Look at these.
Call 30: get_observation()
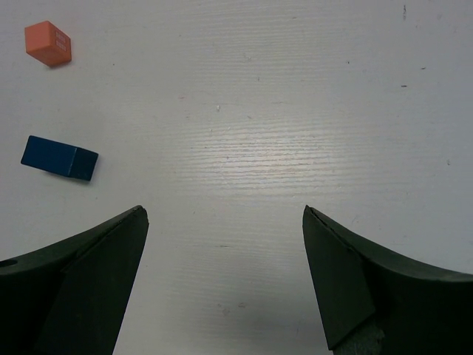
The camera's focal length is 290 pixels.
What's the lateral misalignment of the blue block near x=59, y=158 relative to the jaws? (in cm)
left by 16.2
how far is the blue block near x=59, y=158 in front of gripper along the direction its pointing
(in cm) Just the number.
10.5
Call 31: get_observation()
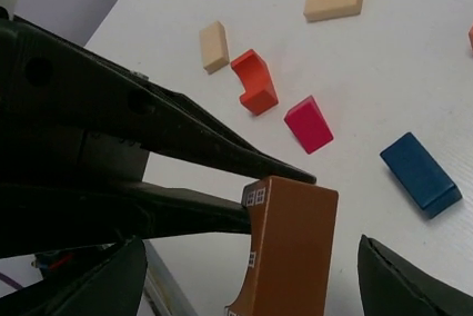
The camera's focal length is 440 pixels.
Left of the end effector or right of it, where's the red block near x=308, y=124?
right
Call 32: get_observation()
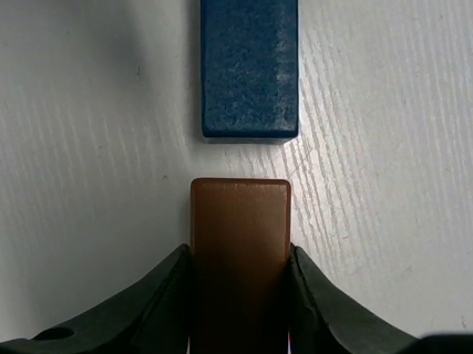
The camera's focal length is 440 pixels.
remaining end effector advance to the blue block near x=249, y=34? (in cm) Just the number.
4.1
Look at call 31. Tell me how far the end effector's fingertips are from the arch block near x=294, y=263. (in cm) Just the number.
1.7
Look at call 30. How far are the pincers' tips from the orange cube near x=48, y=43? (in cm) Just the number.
28.1
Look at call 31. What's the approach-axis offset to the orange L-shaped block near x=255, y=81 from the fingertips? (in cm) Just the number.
30.5
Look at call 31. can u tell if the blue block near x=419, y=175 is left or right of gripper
right
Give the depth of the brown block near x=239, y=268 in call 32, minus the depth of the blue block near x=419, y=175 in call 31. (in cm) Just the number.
-19.8
